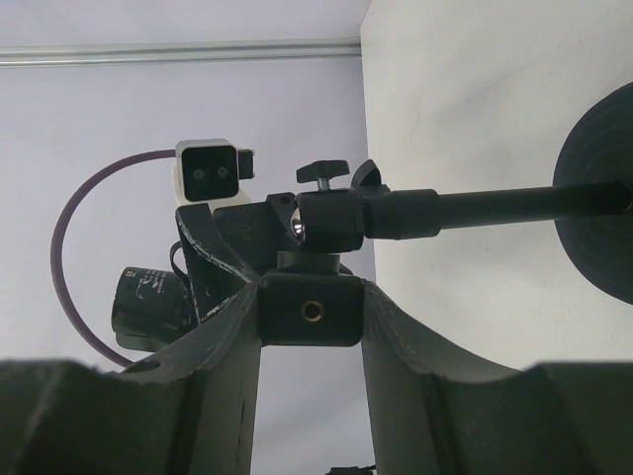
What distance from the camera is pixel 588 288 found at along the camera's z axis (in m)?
0.23

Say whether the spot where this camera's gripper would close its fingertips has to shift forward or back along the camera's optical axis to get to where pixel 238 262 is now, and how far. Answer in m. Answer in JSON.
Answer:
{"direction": "forward", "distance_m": 0.054}

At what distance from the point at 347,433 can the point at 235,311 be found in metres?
0.89

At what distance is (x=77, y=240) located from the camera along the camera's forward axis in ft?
2.58

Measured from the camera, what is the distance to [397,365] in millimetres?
77

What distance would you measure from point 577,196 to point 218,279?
0.20 meters

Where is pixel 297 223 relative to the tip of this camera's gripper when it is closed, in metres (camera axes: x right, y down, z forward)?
(-0.008, -0.026, 0.025)

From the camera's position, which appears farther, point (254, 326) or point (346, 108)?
point (346, 108)

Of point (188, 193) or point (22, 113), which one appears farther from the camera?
point (22, 113)

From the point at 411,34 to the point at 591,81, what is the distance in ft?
1.01

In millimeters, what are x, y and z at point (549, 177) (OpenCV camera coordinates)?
(156, -44, 258)

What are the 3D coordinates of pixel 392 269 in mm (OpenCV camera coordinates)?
(127, 46, 657)

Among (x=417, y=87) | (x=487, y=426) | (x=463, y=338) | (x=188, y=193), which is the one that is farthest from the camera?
(x=417, y=87)

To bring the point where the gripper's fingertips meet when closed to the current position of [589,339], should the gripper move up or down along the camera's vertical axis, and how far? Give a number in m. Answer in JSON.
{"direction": "down", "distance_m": 0.042}

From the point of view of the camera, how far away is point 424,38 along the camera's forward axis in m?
0.44

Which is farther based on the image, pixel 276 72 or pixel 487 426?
pixel 276 72

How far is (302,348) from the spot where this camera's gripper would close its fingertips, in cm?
74.8

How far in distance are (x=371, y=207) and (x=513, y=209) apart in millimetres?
70

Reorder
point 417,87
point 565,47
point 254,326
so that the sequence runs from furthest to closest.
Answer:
1. point 417,87
2. point 565,47
3. point 254,326

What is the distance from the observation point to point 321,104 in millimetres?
831

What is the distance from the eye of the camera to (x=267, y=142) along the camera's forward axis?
0.82 m

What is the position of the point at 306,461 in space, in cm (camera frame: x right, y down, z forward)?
(-2.7, 50.1, 87.8)

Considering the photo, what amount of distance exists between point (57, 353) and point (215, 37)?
0.72m

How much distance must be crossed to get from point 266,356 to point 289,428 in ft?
0.58

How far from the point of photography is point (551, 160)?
254 mm

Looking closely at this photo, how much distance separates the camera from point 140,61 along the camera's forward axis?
0.77 metres

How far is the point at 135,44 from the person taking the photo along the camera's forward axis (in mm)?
747
